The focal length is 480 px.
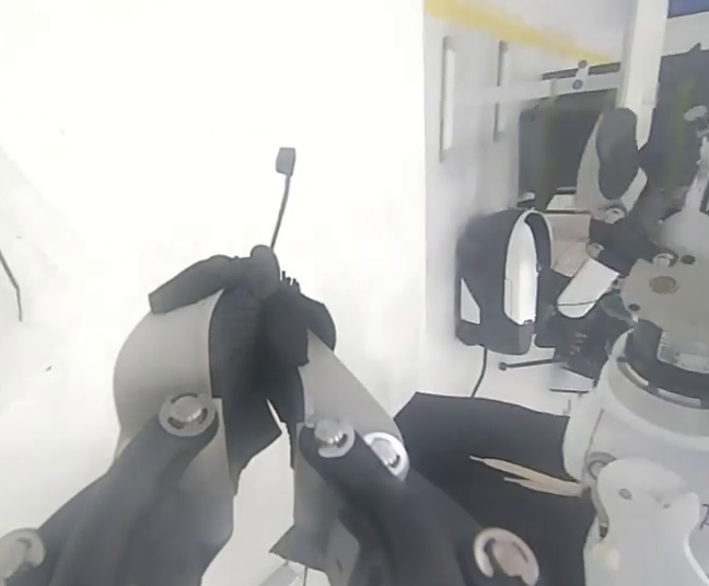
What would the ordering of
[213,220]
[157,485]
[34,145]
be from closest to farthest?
1. [157,485]
2. [34,145]
3. [213,220]

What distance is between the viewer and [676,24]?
14.379 feet

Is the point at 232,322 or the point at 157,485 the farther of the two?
the point at 232,322

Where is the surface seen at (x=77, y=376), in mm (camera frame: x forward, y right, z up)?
(230, -145, -43)

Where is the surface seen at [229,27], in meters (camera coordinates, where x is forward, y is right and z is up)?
(0.298, -0.081, 0.164)

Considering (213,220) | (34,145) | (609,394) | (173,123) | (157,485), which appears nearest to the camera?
(157,485)

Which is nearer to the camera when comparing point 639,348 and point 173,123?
point 173,123

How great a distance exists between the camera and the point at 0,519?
20.2 centimetres

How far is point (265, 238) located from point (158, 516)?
28.4 cm

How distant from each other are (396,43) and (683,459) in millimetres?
398

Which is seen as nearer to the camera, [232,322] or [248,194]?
[232,322]

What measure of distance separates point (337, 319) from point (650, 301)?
0.231m

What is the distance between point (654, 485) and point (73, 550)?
364mm

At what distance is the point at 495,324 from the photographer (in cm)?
254.2

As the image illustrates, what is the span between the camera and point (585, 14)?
3906 millimetres

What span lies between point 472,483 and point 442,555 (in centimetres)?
70.7

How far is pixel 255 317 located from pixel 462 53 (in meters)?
2.489

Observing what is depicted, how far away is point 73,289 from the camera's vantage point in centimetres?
22.4

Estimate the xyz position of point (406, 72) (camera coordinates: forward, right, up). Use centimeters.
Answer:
(49.9, 4.3, 21.3)

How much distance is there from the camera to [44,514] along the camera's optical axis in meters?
0.220

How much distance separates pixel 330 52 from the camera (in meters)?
0.392

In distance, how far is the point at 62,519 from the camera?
7.1cm

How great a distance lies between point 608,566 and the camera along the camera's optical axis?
0.352m
